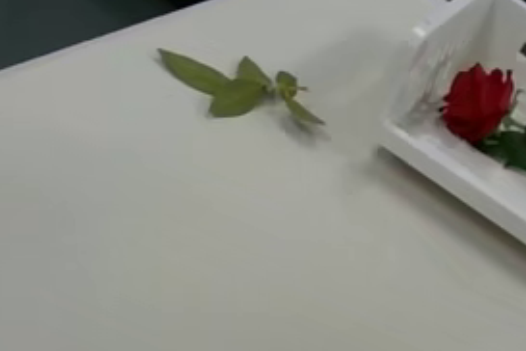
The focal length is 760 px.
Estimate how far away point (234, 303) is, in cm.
54.3
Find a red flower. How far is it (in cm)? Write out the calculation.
Pixel: (474, 105)
Endpoints: (460, 137), (494, 70)
Size in the image = √((494 - 460)² + (137 - 70)²) = 75 px
Real size ≈ 7.8 cm
Depth = focal length × real size / size in the image = 760 × 7.8 / 75 = 79.0 cm
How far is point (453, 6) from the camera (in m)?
0.751
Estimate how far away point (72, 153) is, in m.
0.574
